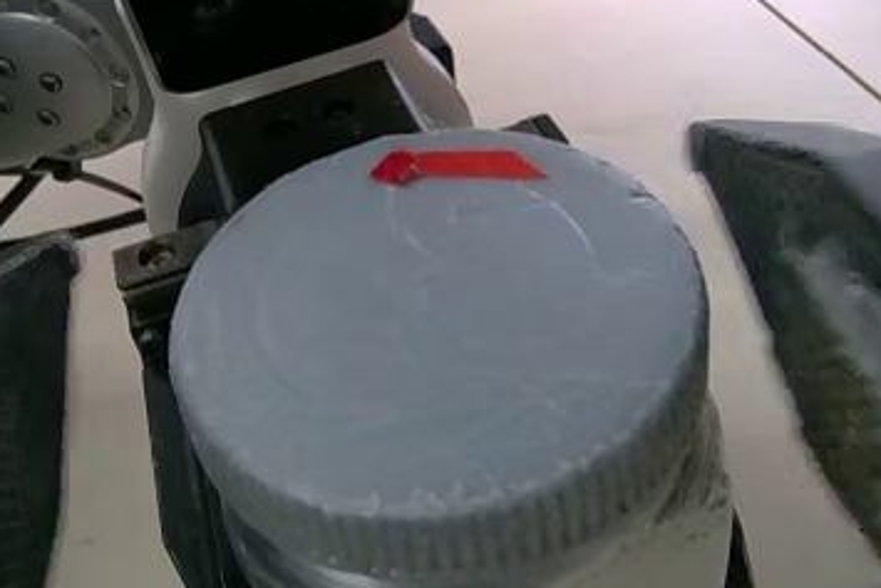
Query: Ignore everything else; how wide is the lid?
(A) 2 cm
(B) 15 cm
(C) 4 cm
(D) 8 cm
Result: (C)
